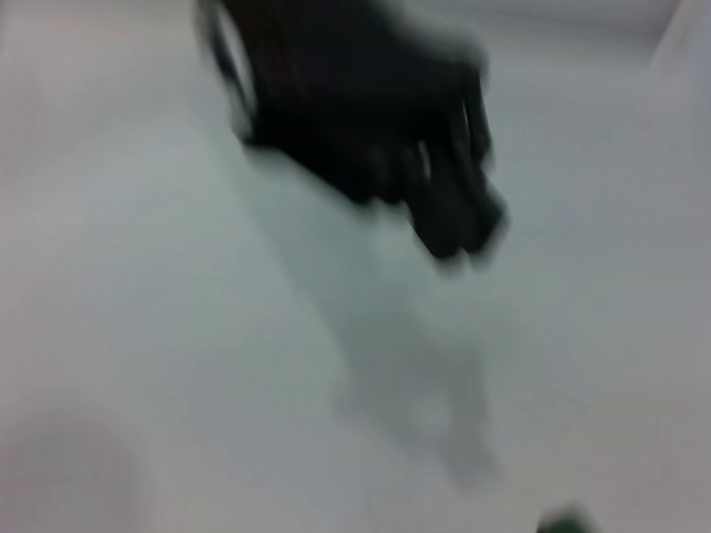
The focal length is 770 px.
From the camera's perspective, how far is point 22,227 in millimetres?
463

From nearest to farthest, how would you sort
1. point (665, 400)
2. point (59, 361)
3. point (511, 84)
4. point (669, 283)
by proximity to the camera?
point (59, 361) → point (665, 400) → point (669, 283) → point (511, 84)

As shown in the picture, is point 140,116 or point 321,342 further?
point 140,116

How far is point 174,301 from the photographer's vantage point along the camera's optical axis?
17.76 inches

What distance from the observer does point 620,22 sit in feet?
2.51

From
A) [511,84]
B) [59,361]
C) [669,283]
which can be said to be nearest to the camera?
[59,361]

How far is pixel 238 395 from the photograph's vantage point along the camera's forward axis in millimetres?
416

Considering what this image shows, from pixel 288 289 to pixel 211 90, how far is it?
0.669ft

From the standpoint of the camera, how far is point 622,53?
79.2cm

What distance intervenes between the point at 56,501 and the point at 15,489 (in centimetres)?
2.0

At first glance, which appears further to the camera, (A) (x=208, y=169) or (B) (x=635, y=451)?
(A) (x=208, y=169)

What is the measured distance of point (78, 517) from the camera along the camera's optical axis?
0.35m

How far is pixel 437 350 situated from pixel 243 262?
0.13m

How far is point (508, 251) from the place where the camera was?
54.5 cm

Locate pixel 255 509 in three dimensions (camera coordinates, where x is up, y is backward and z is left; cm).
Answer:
(-11.8, -37.3, 4.8)

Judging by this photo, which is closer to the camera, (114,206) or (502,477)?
(502,477)

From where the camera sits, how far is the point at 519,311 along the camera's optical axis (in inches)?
19.86

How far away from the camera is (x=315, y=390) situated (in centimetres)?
42.9

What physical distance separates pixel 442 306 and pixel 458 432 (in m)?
0.09

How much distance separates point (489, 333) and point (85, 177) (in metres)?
0.28

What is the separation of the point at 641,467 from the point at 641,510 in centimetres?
2.8

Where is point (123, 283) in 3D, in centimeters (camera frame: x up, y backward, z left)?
(-1.0, -45.2, 13.5)

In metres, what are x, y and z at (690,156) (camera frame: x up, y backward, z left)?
(0.096, -0.679, -0.293)
